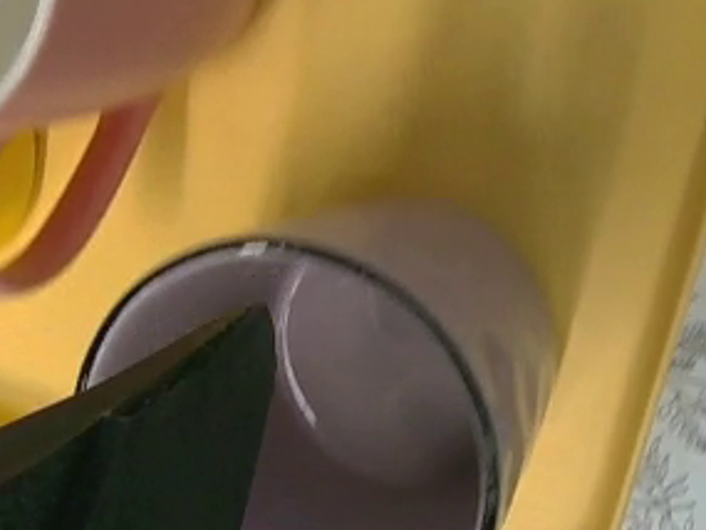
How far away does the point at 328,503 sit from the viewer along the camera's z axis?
0.817ft

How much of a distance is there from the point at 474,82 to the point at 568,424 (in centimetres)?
9.6

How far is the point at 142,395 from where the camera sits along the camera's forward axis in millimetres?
110

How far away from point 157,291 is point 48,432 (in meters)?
0.10

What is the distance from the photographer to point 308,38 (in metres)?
0.26

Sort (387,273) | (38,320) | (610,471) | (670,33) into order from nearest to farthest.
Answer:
(387,273), (670,33), (610,471), (38,320)

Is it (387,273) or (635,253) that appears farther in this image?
(635,253)

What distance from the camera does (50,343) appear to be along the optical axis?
31.5 centimetres

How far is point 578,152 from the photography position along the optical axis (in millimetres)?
244

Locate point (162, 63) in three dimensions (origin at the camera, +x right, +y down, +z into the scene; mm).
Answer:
(-42, -46, 227)

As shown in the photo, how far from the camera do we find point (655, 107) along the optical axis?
0.23m

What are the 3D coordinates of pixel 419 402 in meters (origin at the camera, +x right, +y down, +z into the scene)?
(0.019, 0.037, 0.265)

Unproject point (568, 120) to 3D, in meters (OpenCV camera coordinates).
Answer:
(0.055, -0.037, 0.243)

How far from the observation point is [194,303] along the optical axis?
0.21 metres

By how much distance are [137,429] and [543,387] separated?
145mm

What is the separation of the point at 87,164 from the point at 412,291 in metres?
0.11

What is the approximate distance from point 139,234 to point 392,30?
0.10 meters

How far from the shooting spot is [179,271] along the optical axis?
199 millimetres

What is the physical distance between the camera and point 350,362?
26.8cm

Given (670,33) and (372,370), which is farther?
(372,370)

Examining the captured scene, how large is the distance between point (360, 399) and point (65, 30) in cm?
13.0

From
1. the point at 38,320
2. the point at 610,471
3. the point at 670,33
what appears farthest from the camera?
the point at 38,320

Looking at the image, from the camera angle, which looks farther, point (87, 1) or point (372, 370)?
point (372, 370)
